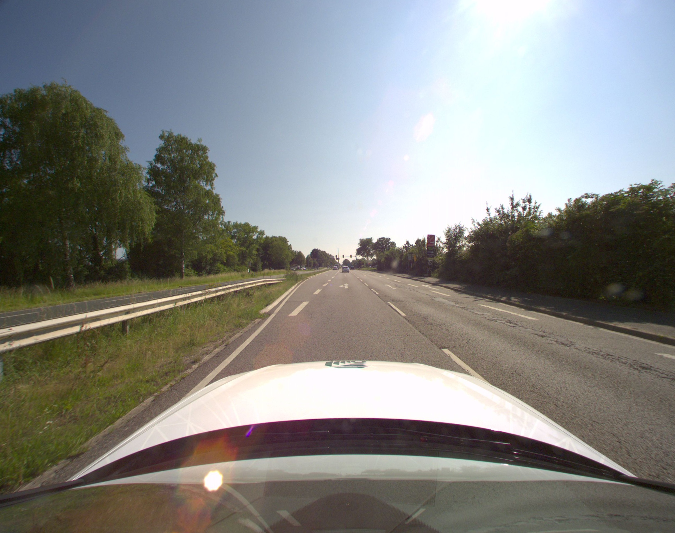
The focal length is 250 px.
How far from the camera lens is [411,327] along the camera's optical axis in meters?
6.51

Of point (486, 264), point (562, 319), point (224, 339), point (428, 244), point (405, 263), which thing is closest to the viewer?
point (224, 339)

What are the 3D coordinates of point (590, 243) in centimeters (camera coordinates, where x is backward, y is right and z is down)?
(-1001, 985, -85)

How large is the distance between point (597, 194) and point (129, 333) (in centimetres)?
1609

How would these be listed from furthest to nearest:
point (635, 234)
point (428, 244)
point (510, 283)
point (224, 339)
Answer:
point (428, 244)
point (510, 283)
point (635, 234)
point (224, 339)

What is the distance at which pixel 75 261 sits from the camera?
18.4m

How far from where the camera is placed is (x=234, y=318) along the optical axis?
7845 mm

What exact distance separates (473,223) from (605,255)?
423 inches

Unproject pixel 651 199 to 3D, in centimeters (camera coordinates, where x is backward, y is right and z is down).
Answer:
(-951, 1163, -242)

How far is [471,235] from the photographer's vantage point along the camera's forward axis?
728 inches

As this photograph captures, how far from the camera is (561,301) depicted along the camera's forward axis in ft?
33.1

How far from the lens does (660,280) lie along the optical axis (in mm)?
7936

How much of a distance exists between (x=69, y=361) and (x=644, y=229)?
15389mm

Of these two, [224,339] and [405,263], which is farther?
[405,263]

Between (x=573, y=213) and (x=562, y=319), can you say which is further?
(x=573, y=213)

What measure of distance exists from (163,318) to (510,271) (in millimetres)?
15827

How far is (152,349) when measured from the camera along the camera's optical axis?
498cm

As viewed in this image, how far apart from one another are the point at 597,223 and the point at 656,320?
15.1 feet

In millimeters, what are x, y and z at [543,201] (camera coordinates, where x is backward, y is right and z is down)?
(-16319, 12977, -4047)

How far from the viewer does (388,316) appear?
25.8 feet

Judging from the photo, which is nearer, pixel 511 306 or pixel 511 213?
pixel 511 306

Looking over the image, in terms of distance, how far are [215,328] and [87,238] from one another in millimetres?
19094

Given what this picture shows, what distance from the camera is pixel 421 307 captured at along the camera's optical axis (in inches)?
372
